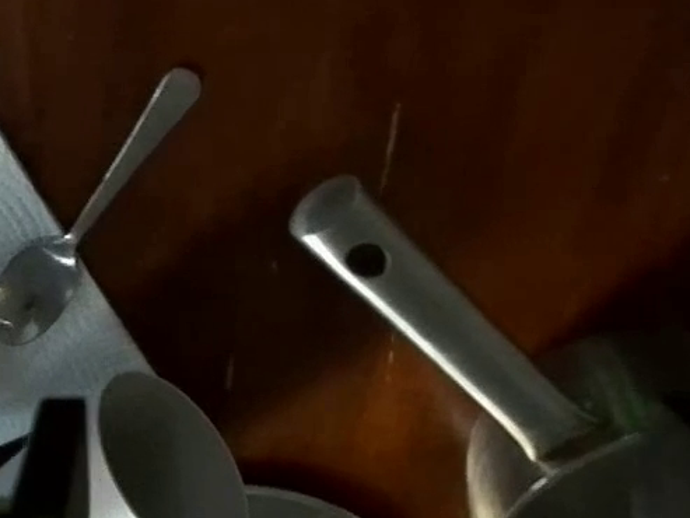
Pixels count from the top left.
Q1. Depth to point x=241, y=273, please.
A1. About 42.0 centimetres from the camera.

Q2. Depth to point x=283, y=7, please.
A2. About 36.5 centimetres from the camera.

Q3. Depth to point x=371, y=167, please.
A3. About 40.2 centimetres from the camera.

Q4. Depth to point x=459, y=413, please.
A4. About 47.1 centimetres from the camera.

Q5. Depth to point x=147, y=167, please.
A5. About 39.0 centimetres from the camera.

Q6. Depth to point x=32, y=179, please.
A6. About 38.7 centimetres from the camera.

